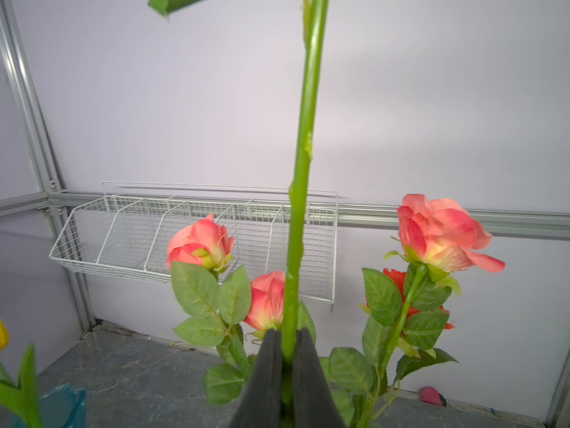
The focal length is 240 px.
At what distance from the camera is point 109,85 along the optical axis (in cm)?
52.7

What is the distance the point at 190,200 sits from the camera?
547 millimetres

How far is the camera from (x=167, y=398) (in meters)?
0.54

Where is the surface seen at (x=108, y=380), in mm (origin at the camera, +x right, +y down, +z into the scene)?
(-420, 367, 575)

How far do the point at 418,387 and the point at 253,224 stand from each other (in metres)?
0.49

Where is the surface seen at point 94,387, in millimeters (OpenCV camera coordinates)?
(-440, 373, 560)

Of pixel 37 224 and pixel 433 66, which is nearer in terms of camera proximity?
pixel 433 66

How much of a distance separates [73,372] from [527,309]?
3.239 ft

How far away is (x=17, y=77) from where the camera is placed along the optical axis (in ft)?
1.80

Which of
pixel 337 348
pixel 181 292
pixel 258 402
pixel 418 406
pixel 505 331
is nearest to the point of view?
pixel 258 402

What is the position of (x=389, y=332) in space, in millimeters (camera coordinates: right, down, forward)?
(93, 98, 216)

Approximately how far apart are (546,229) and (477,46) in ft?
0.93

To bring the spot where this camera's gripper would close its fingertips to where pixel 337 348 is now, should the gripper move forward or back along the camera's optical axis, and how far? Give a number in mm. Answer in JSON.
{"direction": "forward", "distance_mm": 115}

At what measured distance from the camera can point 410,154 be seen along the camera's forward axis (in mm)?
411

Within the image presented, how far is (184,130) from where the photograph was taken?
50.9 cm

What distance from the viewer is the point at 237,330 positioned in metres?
0.25

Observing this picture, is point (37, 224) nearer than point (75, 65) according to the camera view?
No

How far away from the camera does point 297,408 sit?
0.06 metres

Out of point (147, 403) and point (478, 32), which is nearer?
point (478, 32)

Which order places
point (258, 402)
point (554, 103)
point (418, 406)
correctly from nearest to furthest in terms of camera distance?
point (258, 402) < point (554, 103) < point (418, 406)

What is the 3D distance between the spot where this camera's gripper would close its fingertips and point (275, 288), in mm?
158

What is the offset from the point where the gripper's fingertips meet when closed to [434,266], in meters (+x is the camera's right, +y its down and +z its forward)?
(0.120, -0.009, 0.098)

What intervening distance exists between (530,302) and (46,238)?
43.25 inches

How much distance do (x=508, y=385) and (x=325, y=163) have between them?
0.54 m

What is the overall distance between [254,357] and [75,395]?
303 mm

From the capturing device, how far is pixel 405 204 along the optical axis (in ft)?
0.71

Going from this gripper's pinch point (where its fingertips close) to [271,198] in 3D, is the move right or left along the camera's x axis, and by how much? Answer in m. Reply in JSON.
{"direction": "left", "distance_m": 0.027}
